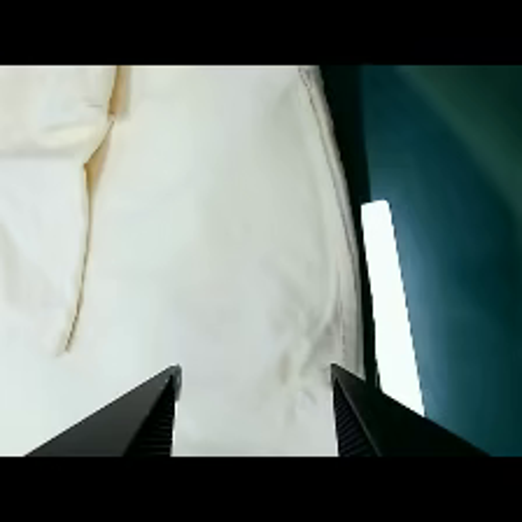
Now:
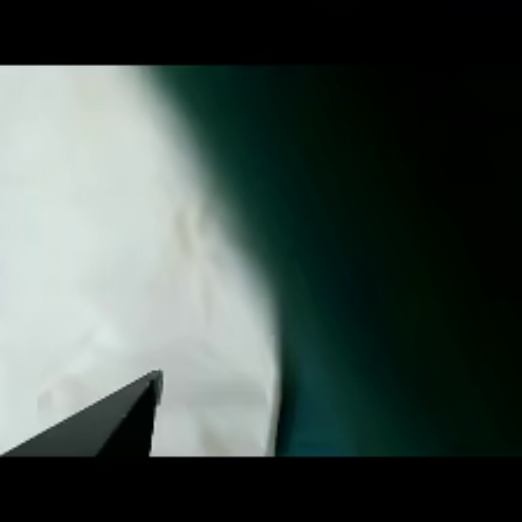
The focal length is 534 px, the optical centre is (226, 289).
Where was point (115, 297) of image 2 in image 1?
[196, 399]
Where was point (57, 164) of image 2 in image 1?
[164, 276]
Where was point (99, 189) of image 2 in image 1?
[201, 306]
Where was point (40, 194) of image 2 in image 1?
[142, 296]
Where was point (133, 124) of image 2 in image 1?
[246, 263]
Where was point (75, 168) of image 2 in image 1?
[182, 284]
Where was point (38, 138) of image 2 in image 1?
[151, 251]
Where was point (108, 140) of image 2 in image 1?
[219, 269]
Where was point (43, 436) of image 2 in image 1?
on the gripper
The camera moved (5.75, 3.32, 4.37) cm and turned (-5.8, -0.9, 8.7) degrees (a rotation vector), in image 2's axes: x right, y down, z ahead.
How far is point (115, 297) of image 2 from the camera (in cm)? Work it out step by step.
Match in image 1: (196, 399)
Lens distortion: small
Corrected for the turn = (196, 399) rotated by (5.8, 0.9, -8.7) degrees = (217, 346)
Parallax in x = 217 - 115 = 102 px
Pixels from centre = 217 - 226 = -9 px
Depth = (focal length · move right - pixels from centre · move ahead) / parallax = (534 · 5.75 - (-9) · 4.37) / 102 = (3070.5 - (-39.33)) / 102 = 3109.83 / 102 = 30.5 cm
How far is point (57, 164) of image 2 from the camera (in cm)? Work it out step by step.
Match in image 1: (164, 276)
Lens distortion: small
Corrected for the turn = (164, 276) rotated by (5.8, 0.9, -8.7) degrees = (167, 231)
Parallax in x = 167 - 57 = 110 px
Pixels from centre = 167 - 226 = -59 px
Depth = (focal length · move right - pixels from centre · move ahead) / parallax = (534 · 5.75 - (-59) · 4.37) / 110 = (3070.5 - (-257.83)) / 110 = 3328.33 / 110 = 30.3 cm
